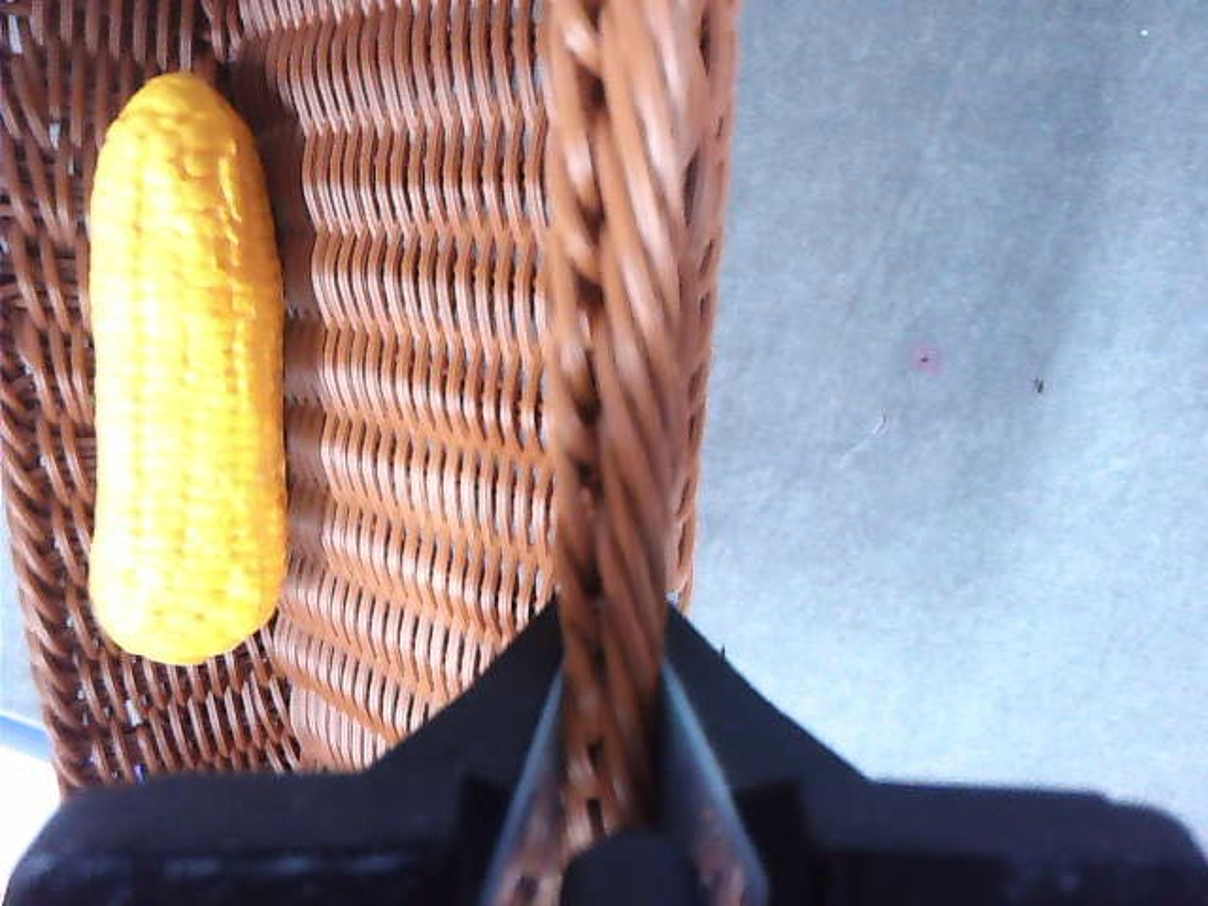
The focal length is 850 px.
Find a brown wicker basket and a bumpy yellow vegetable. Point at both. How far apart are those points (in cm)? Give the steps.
Brown wicker basket: pixel (616, 282), depth ≈ 9.8 cm
Bumpy yellow vegetable: pixel (185, 370), depth ≈ 20.5 cm
Gap in the image plane ≈ 10.3 cm
Depth gap = 20.5 - 9.8 = 10.7 cm
Total distance = sqrt(gap in the image plane^2 + depth gap^2) = sqrt(10.3^2 + 10.7^2) = 14.9 cm
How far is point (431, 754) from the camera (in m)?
0.08
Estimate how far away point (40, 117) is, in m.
0.21
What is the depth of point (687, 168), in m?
0.10
